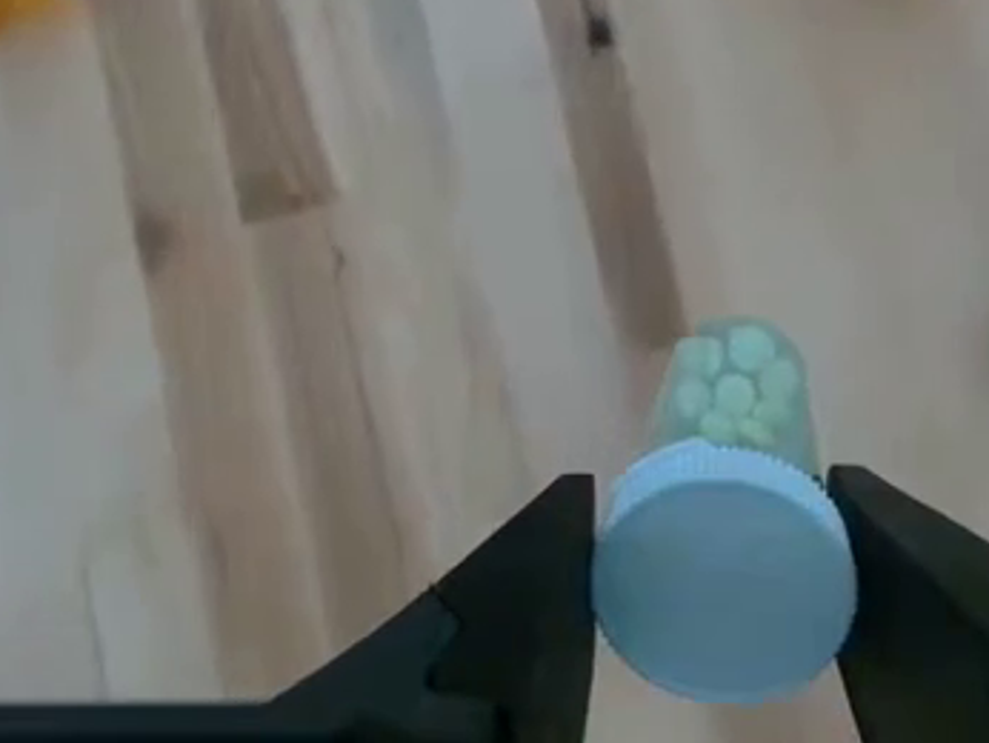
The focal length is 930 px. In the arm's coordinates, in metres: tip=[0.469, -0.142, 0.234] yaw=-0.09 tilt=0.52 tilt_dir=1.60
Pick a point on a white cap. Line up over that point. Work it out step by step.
White cap: pixel (721, 572)
Going straight down, the gripper lands at: (702, 510)
Offset right in the picture ~ 0.001 m
Offset up in the picture ~ -0.005 m
Picture right, in the arm's axes = (cos(yaw), sin(yaw)) = (cos(-0.09), sin(-0.09)) = (0.996, -0.090)
Picture up, in the arm's axes = (-sin(yaw), cos(yaw)) = (0.090, 0.996)
Move = offset right * picture right + offset up * picture up = 0.001 * (0.996, -0.090) + (-0.005) * (0.090, 0.996) = (0.001, -0.005) m
New position = tip + move = (0.469, -0.142) + (0.001, -0.005) = (0.470, -0.147) m
Distance to move = sqrt(0.001**2 + (-0.005)**2) = 0.005 m
Lined up to begin with (within 0.02 m)? 0.005 < 0.02, so yes
